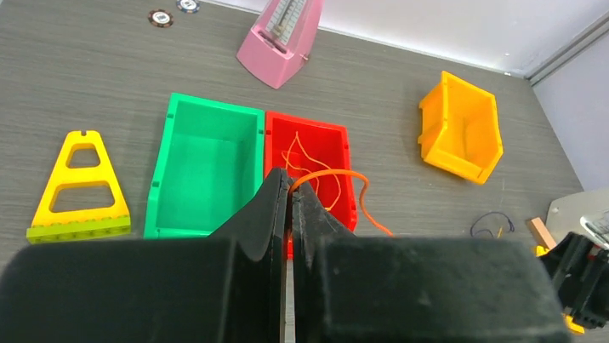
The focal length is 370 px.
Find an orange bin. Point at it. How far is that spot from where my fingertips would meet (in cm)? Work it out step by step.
Where the fingertips would meet: pixel (289, 185), depth ≈ 14.9 cm
Orange bin: pixel (458, 139), depth ≈ 71.7 cm
Ahead = object depth - fingertip depth = 71.7 - 14.9 = 56.8 cm
Right of the fingertips ≈ 31.9 cm
Down from the fingertips ≈ -2.0 cm
Distance = √(ahead² + right² + down²) = √(56.8² + 31.9² + (-2.0)²) = 65.2 cm
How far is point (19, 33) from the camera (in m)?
0.508
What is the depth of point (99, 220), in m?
0.400
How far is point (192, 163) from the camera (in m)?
0.496
